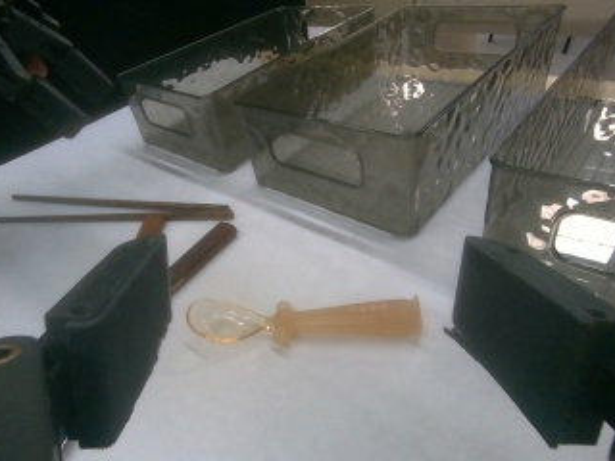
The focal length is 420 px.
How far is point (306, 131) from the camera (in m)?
0.282
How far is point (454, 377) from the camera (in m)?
0.202
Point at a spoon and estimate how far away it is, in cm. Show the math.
Position in the image: (221, 321)
Endpoints: (189, 323), (419, 321)
Apparent size = √((419 − 189)² + (323 − 321)²) = 230 px
Real size ≈ 13.5 cm
Depth = focal length × real size ÷ apparent size = 420 × 13.5 ÷ 230 = 24.7 cm
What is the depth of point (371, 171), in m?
0.262
